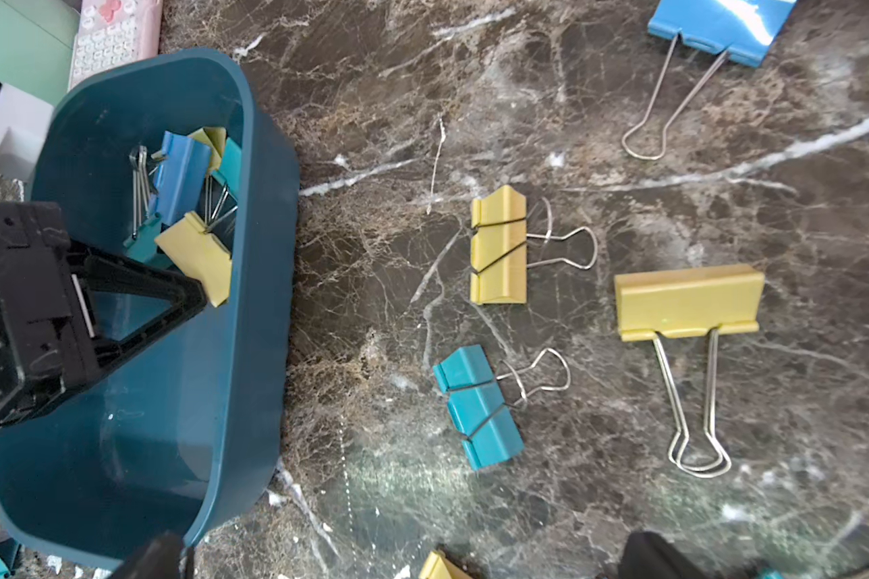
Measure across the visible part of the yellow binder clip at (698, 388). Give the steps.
Physical size ≈ 8.2 cm
Opposite edges: (688, 269), (706, 477)
Size in pixels = √((706 - 688)² + (477 - 269)²) = 209 px
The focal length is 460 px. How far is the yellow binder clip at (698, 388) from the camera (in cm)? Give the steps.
Depth = focal length × physical size / size in pixels = 460 × 8.2 / 209 = 18.0 cm
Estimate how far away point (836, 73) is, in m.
0.195
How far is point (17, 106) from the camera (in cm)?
20.1
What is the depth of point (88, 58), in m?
0.355
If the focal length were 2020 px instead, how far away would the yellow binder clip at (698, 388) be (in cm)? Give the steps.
Depth = focal length × physical size / size in pixels = 2020 × 8.2 / 209 = 79.3 cm
